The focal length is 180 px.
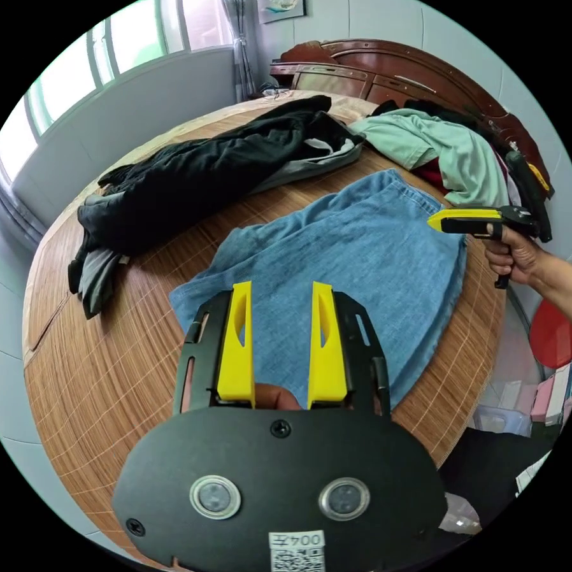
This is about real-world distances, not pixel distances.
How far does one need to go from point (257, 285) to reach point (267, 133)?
0.53 m

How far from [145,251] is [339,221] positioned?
453 millimetres

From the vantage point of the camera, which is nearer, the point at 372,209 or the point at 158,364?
the point at 158,364

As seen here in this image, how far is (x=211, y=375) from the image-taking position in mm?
65

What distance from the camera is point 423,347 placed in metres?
0.24

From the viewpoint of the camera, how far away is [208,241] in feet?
1.20

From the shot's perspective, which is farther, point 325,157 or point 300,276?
point 325,157

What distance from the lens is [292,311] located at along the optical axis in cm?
27.3

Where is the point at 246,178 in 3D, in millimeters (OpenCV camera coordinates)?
(-92, -256, 379)

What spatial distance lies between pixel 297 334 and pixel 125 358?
0.34 m

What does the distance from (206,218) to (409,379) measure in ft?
1.76

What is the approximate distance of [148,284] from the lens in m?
0.32

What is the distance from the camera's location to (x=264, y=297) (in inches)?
11.22

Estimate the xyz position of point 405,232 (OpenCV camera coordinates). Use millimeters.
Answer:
(261, -118, 333)

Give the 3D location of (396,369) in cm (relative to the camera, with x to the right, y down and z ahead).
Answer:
(16.9, 12.6, 22.6)

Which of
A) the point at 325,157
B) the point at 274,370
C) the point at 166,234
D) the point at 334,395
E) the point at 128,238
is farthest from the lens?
the point at 325,157

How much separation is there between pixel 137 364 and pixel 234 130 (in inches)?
29.01

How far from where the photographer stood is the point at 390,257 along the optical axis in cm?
30.1

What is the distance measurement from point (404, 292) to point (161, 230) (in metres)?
0.50

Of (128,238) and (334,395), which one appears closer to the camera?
(334,395)

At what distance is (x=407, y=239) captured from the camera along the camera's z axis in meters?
0.33

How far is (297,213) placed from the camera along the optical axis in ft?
1.20

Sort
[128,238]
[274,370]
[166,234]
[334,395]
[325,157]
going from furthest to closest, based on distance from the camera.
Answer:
[325,157] → [166,234] → [128,238] → [274,370] → [334,395]
